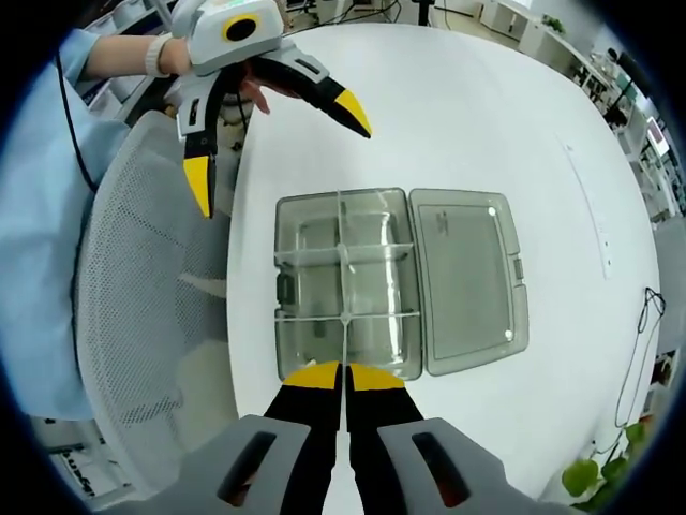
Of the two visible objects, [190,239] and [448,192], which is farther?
[190,239]

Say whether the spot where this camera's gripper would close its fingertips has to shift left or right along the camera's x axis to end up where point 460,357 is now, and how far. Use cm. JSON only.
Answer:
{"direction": "right", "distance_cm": 9.7}

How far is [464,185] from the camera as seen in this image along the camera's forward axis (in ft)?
0.752

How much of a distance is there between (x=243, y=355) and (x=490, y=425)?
0.293m

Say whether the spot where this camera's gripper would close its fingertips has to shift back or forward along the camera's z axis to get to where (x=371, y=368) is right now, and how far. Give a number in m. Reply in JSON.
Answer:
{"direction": "back", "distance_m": 0.024}

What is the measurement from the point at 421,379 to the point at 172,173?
0.363m

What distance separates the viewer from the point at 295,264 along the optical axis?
0.220 meters

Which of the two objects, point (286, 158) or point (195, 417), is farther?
point (286, 158)

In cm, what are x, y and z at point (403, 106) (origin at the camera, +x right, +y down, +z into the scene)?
(8.6, -22.4, 26.3)

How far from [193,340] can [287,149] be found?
276 mm

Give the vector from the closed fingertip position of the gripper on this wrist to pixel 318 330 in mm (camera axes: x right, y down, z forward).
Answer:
(-28, 5, 86)

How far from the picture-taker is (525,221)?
21.2 cm

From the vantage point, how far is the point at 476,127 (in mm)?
247

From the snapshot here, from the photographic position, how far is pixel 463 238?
191 mm

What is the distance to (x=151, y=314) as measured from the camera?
19.0 cm

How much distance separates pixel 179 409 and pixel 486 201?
395 mm

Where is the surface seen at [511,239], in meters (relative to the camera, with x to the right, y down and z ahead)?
(0.169, -0.023, 0.182)

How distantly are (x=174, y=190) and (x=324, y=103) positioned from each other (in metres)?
0.205

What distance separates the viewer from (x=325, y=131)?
263 mm

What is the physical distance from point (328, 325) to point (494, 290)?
0.540ft

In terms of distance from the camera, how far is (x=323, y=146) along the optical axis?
258mm

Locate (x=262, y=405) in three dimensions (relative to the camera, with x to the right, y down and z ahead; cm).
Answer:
(-8.9, 15.6, 20.0)

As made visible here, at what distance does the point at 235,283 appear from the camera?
231mm

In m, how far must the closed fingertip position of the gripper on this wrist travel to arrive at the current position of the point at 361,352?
0.082

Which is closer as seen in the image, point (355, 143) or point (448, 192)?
point (448, 192)
